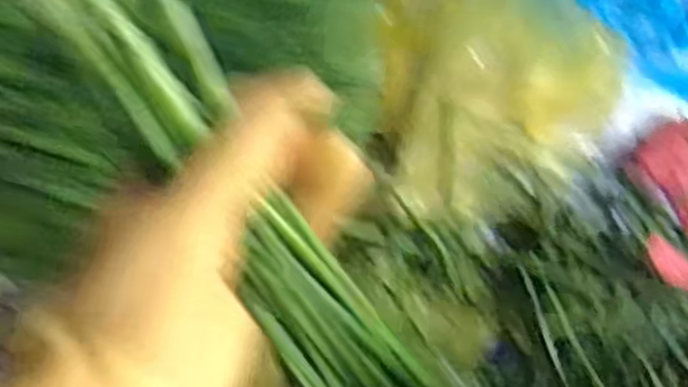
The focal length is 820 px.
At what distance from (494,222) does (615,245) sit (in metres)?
0.087

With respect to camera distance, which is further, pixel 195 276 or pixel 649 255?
pixel 649 255

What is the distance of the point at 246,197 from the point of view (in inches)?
11.94

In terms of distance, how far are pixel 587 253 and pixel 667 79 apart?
0.507 feet

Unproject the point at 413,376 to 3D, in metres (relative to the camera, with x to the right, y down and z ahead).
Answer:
(0.032, 0.085, 0.386)

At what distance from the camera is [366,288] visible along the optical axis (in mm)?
564

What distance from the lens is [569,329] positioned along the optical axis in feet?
1.834

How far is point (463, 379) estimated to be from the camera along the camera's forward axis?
56.1 cm

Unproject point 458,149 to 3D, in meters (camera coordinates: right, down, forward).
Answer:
(0.079, -0.031, 0.565)

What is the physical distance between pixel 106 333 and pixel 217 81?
0.327 ft

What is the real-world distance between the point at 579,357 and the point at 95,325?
380 mm

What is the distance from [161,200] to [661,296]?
0.399m

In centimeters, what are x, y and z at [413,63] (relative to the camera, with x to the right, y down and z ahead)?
(4.8, -8.9, 55.5)

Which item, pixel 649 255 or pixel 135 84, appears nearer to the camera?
pixel 135 84

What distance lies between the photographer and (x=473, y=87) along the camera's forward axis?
0.546m

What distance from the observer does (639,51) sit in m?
0.619

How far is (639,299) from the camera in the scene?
564 mm

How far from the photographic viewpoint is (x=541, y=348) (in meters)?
0.564

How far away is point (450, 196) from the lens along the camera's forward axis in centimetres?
57.2
